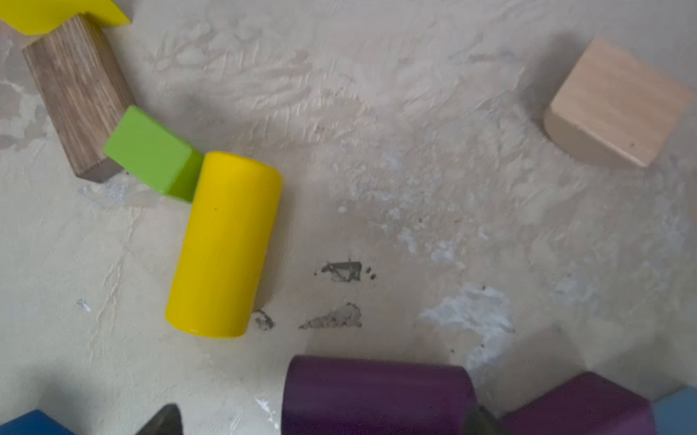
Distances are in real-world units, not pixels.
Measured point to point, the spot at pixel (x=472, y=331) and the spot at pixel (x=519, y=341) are 1.7 centimeters apart.
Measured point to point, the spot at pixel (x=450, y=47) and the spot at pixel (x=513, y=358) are 11.7 centimeters apart.
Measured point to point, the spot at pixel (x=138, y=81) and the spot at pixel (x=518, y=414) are 20.0 centimeters apart.
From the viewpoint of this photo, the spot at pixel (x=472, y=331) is 14.2 centimeters away.
